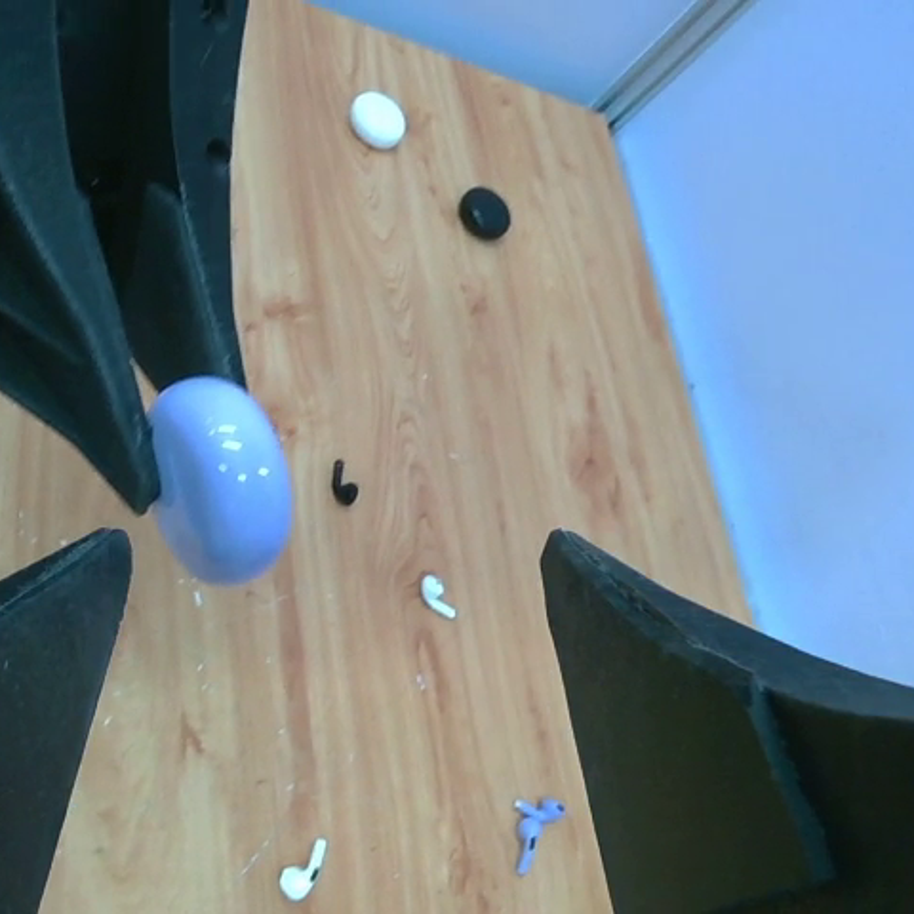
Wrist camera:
Q: The white earbud at pixel (x=298, y=880) must be brought in line with the gripper. Does it move left or right in the image?
1. left
2. right
A: 2. right
Q: To place the white earbud at pixel (x=298, y=880) at the lavender earbud at pixel (x=530, y=827), which direction across the image would it travel, left or right?
1. left
2. right
A: 2. right
